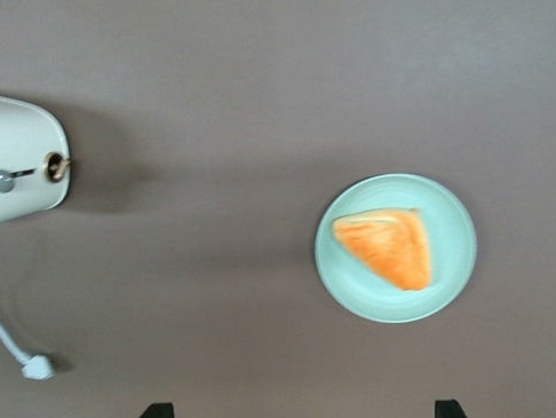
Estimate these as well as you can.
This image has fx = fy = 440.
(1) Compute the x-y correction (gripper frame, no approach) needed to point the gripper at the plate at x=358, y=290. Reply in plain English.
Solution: Shift 1.4 inches to the right and 2.4 inches down.
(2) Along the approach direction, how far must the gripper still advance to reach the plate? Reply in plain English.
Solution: Still 17.0 inches.
